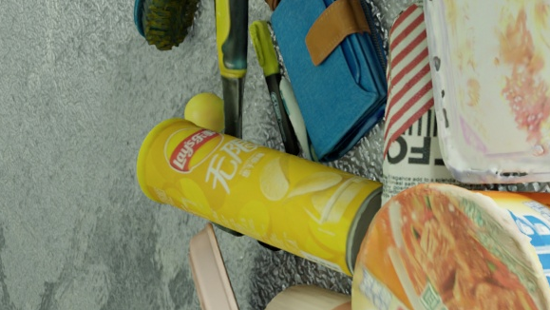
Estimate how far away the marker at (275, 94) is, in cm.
72.7
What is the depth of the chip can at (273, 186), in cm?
64.7
